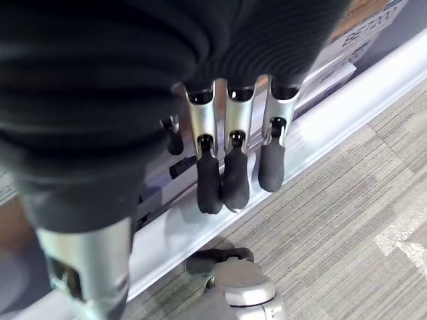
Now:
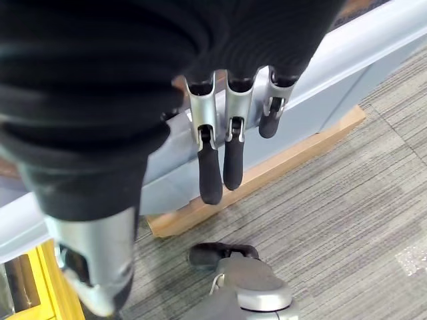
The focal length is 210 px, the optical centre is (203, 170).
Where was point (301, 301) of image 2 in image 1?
[296, 292]
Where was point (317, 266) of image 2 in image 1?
[308, 258]
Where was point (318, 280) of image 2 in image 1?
[310, 270]
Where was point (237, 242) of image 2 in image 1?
[231, 246]
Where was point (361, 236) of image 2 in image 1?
[343, 225]
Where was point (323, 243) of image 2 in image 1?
[311, 236]
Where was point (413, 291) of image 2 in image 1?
[391, 268]
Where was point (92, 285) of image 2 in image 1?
on the gripper
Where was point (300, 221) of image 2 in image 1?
[289, 218]
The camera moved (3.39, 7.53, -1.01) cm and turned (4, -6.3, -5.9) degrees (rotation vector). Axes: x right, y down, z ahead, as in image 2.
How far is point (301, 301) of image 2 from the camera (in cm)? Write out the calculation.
In image 1: (296, 292)
Lens distortion: small
Corrected for the turn = (296, 292) rotated by (-4, 6.3, 5.9) degrees = (315, 331)
Parallax in y = 331 − 301 = 30 px
Pixels from centre = 331 − 170 = 161 px
Depth = (focal length × move down − pixels from centre × move ahead) / parallax = (210 × 7.53 − 161 × (-1.01)) / 30 = (1581.3 − (-162.61)) / 30 = 1743.91 / 30 = 58.1 cm
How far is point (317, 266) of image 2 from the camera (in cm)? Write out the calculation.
In image 1: (308, 258)
Lens distortion: small
Corrected for the turn = (308, 258) rotated by (-4, 6.3, 5.9) degrees = (331, 295)
Parallax in y = 295 − 266 = 29 px
Pixels from centre = 295 − 170 = 125 px
Depth = (focal length × move down − pixels from centre × move ahead) / parallax = (210 × 7.53 − 125 × (-1.01)) / 29 = (1581.3 − (-126.25)) / 29 = 1707.55 / 29 = 58.9 cm
